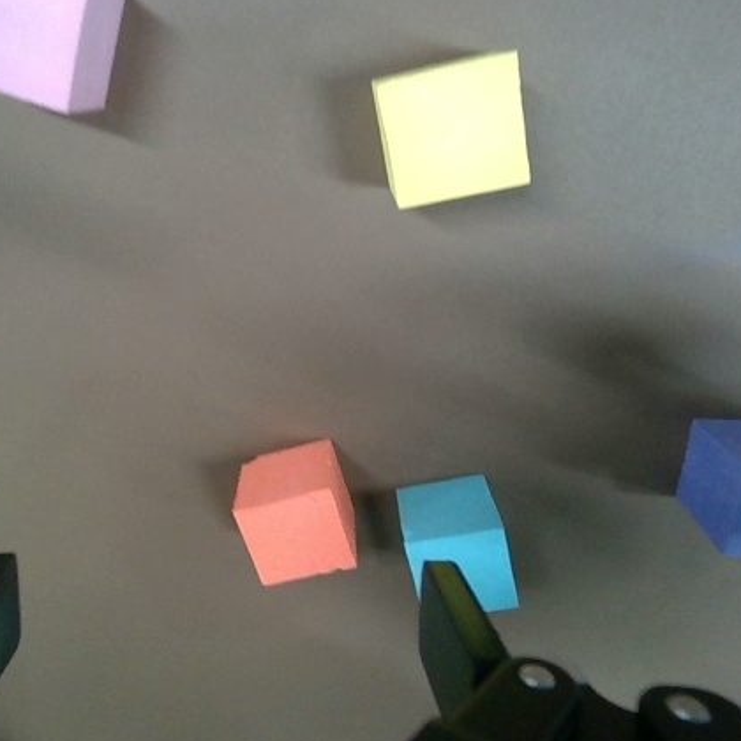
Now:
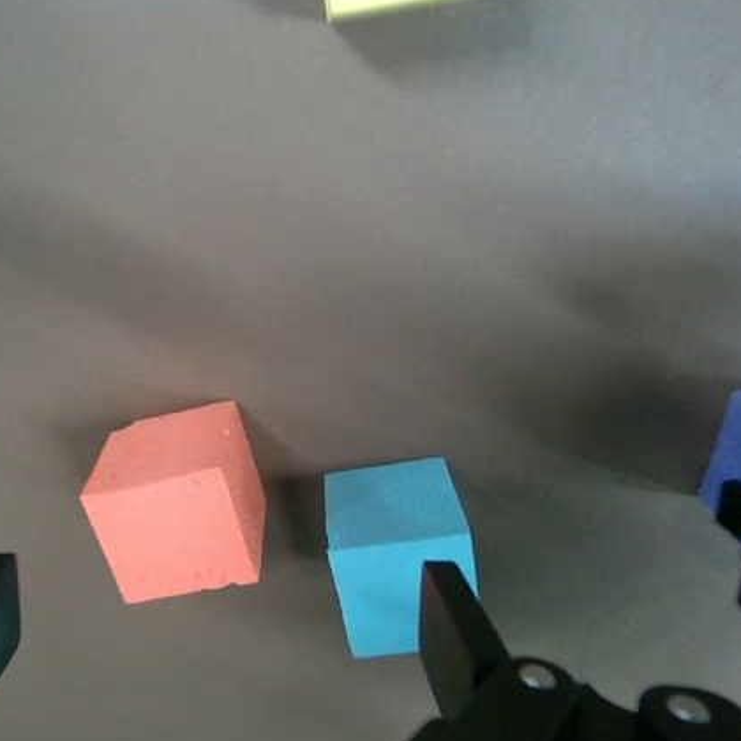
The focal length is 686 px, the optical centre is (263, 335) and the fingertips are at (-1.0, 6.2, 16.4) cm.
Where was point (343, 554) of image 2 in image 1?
[414, 545]
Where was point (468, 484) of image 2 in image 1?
[502, 492]
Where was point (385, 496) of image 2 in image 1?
[441, 503]
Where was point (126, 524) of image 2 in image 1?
[262, 530]
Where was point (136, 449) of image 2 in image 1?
[264, 476]
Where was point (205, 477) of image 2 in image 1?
[316, 495]
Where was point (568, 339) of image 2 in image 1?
[569, 387]
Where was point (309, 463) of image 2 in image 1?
[385, 481]
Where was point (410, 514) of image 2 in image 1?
[460, 515]
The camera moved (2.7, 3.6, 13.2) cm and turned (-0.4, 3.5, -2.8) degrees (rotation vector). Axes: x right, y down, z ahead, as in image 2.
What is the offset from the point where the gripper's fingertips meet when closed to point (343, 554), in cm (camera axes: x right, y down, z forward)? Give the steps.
Same point in image 1: (414, 545)
Lens distortion: small, but the parallax is too slight for a reliable depth
Depth by eye ≈ 28.4 cm
Right of the camera = (x - centre x) × depth / focal length = (343 - 263) × 28.4 / 686 = 3.3 cm
Down from the camera = (y - centre y) × depth / focal length = (554 - 335) × 28.4 / 686 = 9.1 cm
From the fingertips = (right, down, depth) - fingertips = (3.3, 9.1, 28.4) - (-1.0, 6.2, 16.4) = (4.3, 2.9, 12.0) cm
Between the fingers? no
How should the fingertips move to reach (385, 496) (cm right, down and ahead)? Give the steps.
Same point in image 1: (441, 503)
Lens distortion: small
With the camera's turn undone = (441, 503) rotated by (0.4, -3.5, 2.8) degrees = (389, 503)
Parallax in y = 503 - 496 = 7 px, too small to triangulate
Depth by eye ≈ 31.0 cm
Right of the camera = (x - centre x) × depth / focal length = (385 - 263) × 31.0 / 686 = 5.5 cm
Down from the camera = (y - centre y) × depth / focal length = (496 - 335) × 31.0 / 686 = 7.3 cm
From the fingertips = (right, down, depth) - fingertips = (5.5, 7.3, 31.0) - (-1.0, 6.2, 16.4) = (6.5, 1.1, 14.6) cm
Between the fingers? no
